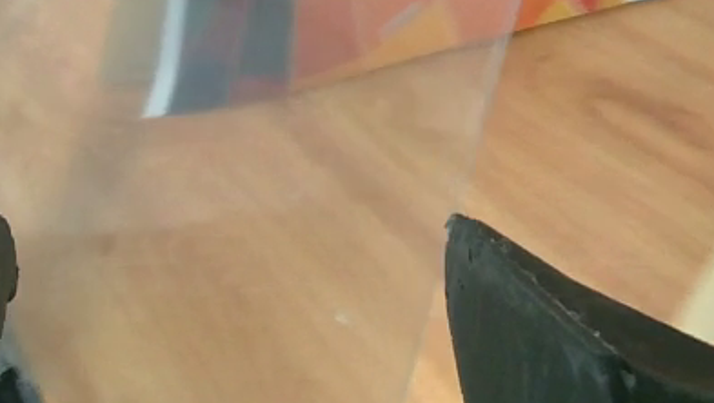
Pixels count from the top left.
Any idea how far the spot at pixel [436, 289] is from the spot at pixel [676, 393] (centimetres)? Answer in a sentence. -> The direct distance between the spot at pixel [436, 289] and the spot at pixel [676, 393] works out to 27.8 cm.
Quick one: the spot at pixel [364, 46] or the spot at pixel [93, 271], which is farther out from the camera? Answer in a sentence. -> Of the spot at pixel [93, 271] and the spot at pixel [364, 46], the more remote from the camera is the spot at pixel [93, 271].
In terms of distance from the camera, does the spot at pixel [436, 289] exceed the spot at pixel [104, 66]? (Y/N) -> N.
